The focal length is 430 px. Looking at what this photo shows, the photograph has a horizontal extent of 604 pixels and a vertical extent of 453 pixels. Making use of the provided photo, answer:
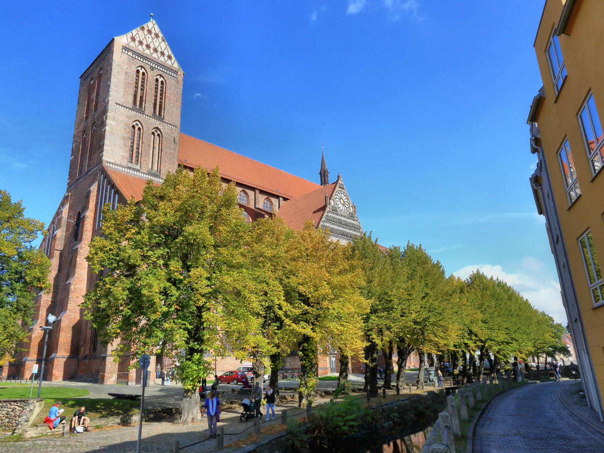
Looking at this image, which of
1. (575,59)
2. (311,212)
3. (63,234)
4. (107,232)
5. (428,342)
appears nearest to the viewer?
(575,59)

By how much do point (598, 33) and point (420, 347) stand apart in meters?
21.2

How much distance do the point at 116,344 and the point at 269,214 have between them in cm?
2453

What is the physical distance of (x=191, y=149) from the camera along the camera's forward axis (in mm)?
49049

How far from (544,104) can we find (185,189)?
13.6 metres

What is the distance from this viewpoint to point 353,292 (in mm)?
21243

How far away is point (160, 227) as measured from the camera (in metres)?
16.7

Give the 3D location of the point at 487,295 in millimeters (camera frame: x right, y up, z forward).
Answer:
(16773, -6288, 39176)

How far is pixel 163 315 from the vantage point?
50.9ft

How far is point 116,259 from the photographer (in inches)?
629

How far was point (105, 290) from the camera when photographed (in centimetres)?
1604

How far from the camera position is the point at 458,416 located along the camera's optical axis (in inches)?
508

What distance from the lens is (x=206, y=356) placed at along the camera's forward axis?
58.5ft

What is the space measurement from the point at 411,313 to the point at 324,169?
4444 centimetres

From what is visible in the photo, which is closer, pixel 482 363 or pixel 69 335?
pixel 69 335

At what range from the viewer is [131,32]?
42.5 metres

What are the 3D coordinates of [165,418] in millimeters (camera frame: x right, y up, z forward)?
(-5610, -7873, 17282)

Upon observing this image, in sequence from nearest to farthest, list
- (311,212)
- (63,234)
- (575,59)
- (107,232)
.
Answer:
(575,59) < (107,232) < (63,234) < (311,212)

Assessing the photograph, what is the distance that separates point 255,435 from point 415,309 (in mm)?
13919

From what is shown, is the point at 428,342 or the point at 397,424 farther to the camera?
the point at 428,342

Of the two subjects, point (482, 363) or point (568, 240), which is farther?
point (482, 363)

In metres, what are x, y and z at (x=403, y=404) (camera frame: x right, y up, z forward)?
(4.88, -8.59, 20.78)

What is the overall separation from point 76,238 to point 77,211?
3.15m
